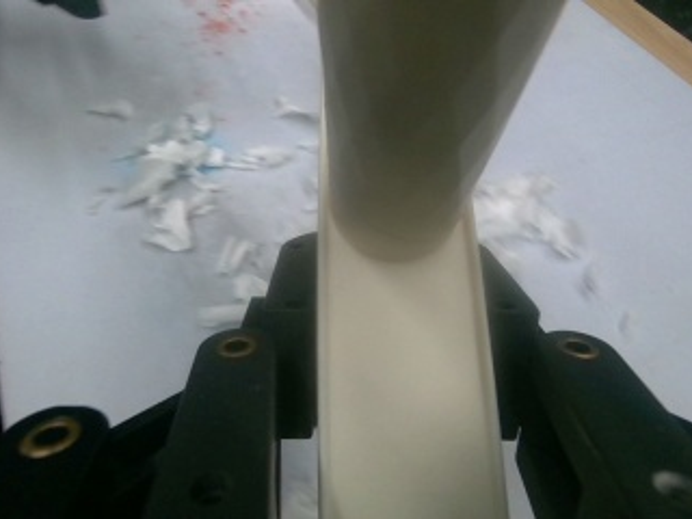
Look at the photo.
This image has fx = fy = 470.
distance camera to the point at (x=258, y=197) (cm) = 26.2
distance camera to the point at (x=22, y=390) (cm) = 19.3
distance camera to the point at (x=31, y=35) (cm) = 31.7
